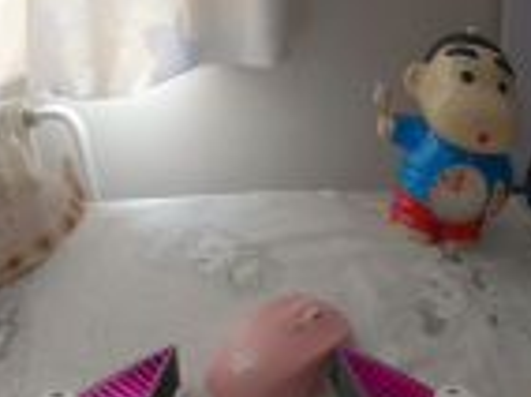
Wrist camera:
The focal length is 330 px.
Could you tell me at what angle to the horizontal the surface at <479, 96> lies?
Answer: About 64°.
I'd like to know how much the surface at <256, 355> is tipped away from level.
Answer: About 5°.
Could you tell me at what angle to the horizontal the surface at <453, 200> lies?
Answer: About 89°.
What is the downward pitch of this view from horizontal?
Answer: About 31°.
